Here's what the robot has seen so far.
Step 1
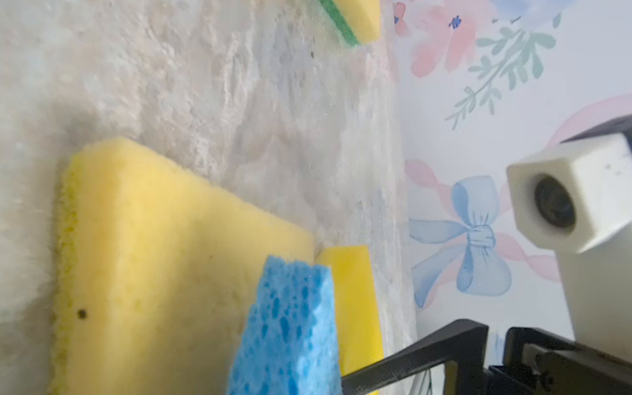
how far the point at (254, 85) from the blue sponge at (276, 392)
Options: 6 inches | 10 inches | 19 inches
6 inches
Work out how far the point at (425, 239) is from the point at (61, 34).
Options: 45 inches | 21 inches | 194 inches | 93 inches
21 inches
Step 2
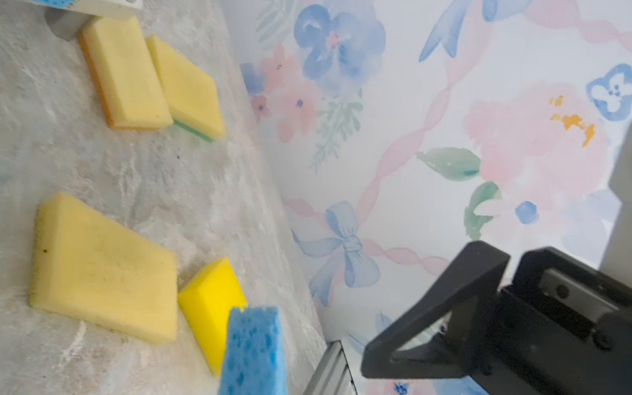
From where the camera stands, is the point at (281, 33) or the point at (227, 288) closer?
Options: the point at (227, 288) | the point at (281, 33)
the point at (227, 288)
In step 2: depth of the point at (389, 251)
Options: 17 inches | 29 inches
29 inches
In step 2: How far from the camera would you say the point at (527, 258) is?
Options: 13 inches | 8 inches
8 inches
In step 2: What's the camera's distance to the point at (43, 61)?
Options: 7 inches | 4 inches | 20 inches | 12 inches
12 inches
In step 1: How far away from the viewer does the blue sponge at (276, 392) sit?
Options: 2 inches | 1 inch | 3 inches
3 inches
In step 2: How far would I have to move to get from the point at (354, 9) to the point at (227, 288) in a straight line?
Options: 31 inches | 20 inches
20 inches
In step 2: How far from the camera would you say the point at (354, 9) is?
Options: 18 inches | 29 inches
29 inches
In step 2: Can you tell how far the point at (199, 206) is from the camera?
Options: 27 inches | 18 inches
18 inches
